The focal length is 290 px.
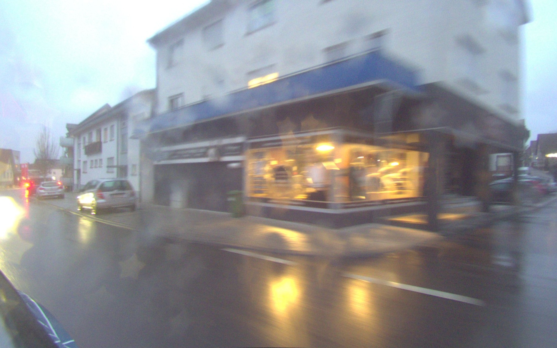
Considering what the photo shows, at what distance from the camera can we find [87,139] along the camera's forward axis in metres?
32.3

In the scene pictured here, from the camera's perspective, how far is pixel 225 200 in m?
11.9

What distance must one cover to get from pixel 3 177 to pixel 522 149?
304ft

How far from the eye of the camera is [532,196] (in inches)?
684

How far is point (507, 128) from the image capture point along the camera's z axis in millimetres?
13009

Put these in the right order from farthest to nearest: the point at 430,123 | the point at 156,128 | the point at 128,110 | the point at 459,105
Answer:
the point at 128,110
the point at 156,128
the point at 459,105
the point at 430,123

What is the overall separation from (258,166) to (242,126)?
1698 millimetres

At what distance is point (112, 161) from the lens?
84.4ft

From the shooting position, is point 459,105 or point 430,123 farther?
point 459,105

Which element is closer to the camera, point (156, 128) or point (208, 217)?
point (208, 217)

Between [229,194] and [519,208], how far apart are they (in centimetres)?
1469

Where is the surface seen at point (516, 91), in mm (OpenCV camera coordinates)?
(11810, -3842, 14089)

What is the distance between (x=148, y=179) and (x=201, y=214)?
8.51 metres

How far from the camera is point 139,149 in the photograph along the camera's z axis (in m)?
20.7

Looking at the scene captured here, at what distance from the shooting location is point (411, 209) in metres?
11.2

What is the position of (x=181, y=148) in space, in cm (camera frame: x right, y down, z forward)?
(-453, -115, 1418)

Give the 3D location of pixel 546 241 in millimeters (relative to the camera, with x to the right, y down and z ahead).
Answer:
(7090, 1742, 7535)

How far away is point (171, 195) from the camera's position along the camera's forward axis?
47.1 feet

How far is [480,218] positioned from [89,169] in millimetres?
34857

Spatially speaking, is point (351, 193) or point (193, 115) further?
point (193, 115)

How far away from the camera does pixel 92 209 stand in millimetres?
12514

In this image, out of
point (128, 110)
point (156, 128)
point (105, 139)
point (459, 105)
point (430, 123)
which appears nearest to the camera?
point (430, 123)

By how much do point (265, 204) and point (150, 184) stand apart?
10.9 m
